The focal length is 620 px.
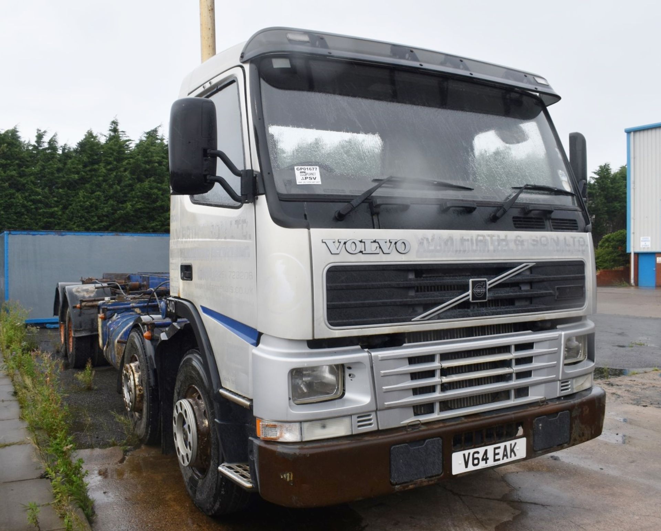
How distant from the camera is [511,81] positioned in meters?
3.87

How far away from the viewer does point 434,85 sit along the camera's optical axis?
142 inches

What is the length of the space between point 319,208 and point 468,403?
4.23 ft

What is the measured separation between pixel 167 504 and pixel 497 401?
2129 millimetres

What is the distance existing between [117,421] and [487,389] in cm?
368

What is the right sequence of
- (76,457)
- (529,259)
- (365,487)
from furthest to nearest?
(76,457)
(529,259)
(365,487)

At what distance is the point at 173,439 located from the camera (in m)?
4.07

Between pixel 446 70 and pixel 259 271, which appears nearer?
pixel 259 271

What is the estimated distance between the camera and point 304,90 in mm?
3223

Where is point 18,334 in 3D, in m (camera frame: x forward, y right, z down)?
(9.61, -4.86, 1.07)

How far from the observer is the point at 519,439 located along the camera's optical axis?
10.7 ft

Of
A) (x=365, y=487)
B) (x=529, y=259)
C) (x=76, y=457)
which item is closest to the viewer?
(x=365, y=487)

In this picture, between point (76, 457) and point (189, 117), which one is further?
point (76, 457)

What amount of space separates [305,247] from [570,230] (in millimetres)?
1787

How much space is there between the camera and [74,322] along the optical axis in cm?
796

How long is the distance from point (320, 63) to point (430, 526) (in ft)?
8.69

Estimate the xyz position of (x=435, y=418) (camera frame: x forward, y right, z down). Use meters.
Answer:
(3.07, 0.52, 0.76)

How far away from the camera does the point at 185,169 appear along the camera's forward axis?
2.98m

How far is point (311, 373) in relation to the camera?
2.86 metres

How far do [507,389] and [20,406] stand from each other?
15.9ft

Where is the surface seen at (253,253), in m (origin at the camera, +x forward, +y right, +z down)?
(3.04, -0.38, -0.06)

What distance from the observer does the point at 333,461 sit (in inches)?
109

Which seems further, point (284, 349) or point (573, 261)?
point (573, 261)
